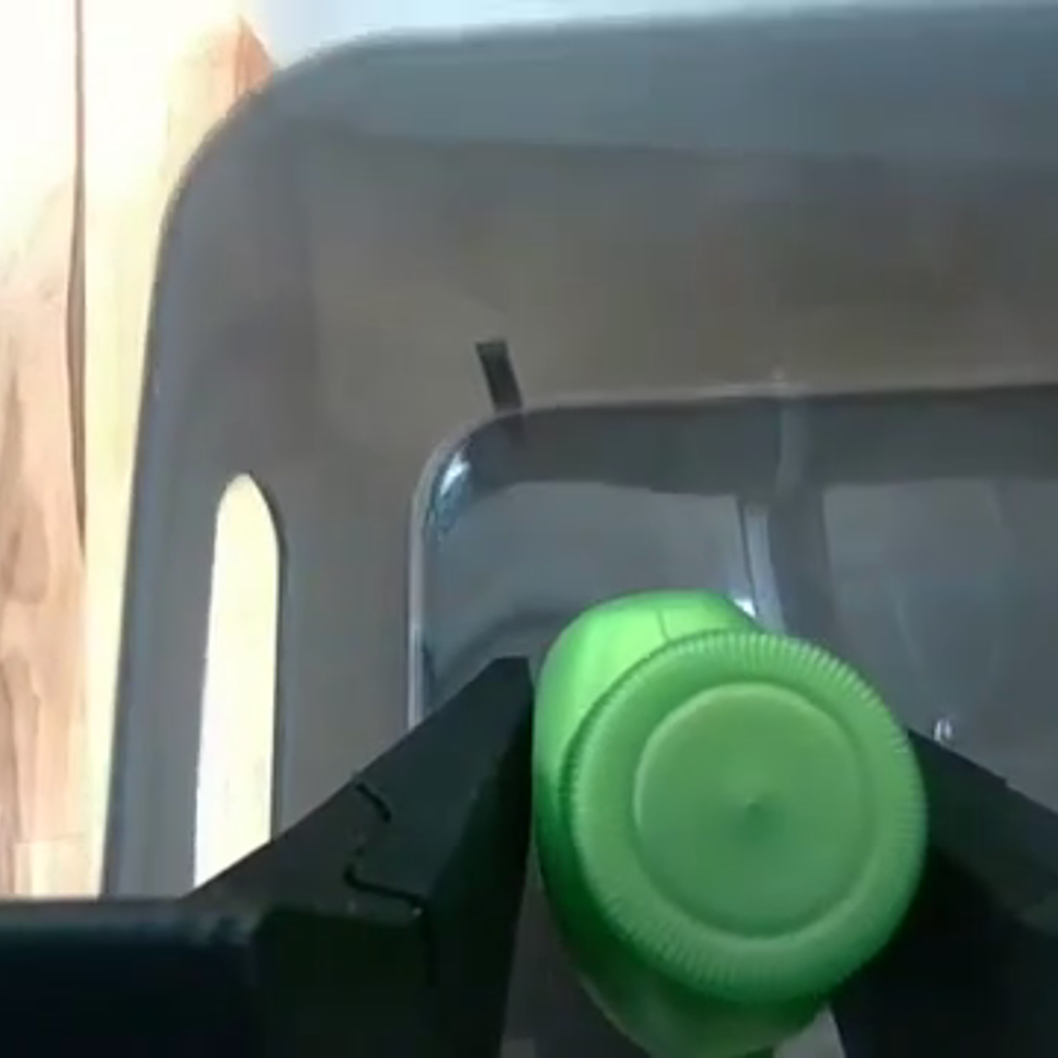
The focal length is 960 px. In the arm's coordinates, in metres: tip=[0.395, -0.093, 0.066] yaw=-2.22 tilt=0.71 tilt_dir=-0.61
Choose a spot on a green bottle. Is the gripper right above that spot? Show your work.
Green bottle: pixel (730, 809)
Spot straight below the gripper: (651, 704)
Offset right in the picture: about 0.002 m
Offset up in the picture: about -0.015 m
Picture right, in the arm's axes = (cos(yaw), sin(yaw)) = (cos(-2.22), sin(-2.22)) = (-0.605, -0.797)
Picture up, in the arm's axes = (-sin(yaw), cos(yaw)) = (0.797, -0.605)
Move = offset right * picture right + offset up * picture up = 0.002 * (-0.605, -0.797) + (-0.015) * (0.797, -0.605) = (-0.013, 0.007) m
Goal = tip + move = (0.395, -0.093) + (-0.013, 0.007) = (0.382, -0.086) m
Distance to move = sqrt((-0.013)^2 + 0.007^2) = 0.015 m
Lined up (within 0.02 m)? 0.015 < 0.02, so yes
